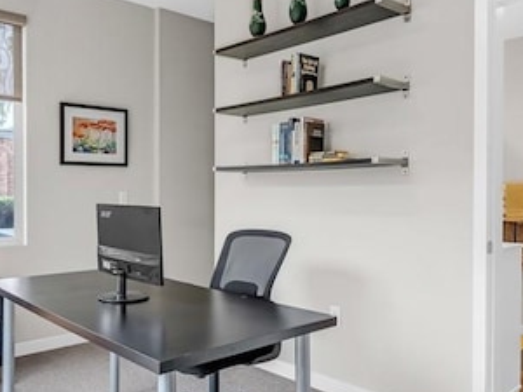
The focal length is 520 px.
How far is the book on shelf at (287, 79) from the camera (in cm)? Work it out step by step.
Endpoints: (287, 59), (287, 95)
Real size ~ 21.6 cm
Size in the image = 95 - 59 = 36 px
Depth = focal length * real size / size in the image = 520 * 21.6 / 36 = 312.0 cm
